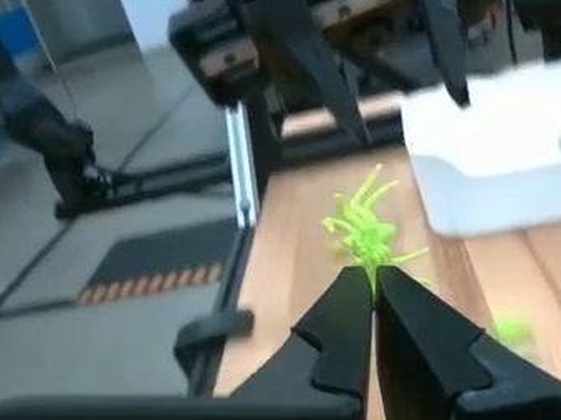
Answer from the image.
distance from camera to the point at x=556, y=144 - 483 mm
est. distance the point at x=556, y=144 to the point at x=47, y=283 - 2374 mm
the point at x=47, y=283 observed depth - 2441 mm
far object the point at x=4, y=53 vs the point at x=159, y=237 - The point at x=159, y=237
distance from camera to the point at x=537, y=7 - 533 mm
the point at x=535, y=136 depth estimate - 486 mm
